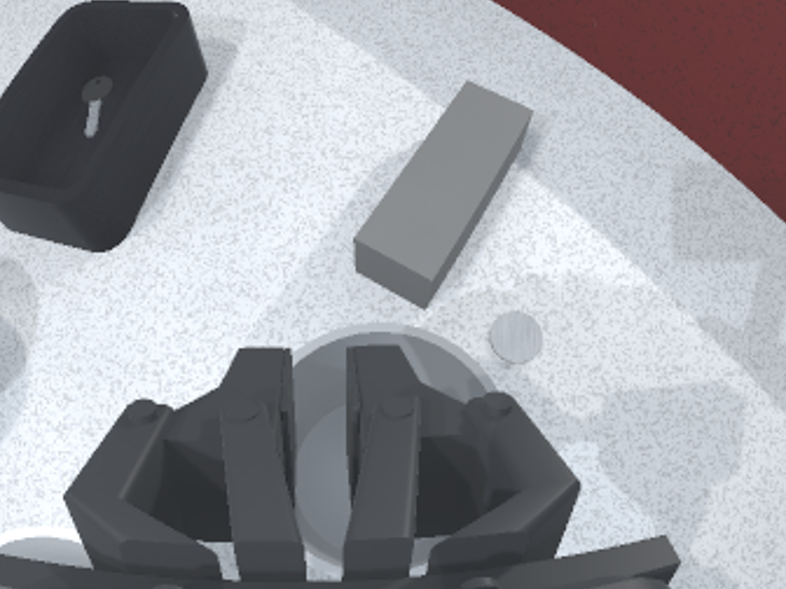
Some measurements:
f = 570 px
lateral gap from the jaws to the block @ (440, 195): 6 cm right
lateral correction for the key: Left
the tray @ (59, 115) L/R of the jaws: Left
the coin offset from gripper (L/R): 9 cm right
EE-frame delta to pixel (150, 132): 9 cm left, 2 cm up and 21 cm forward
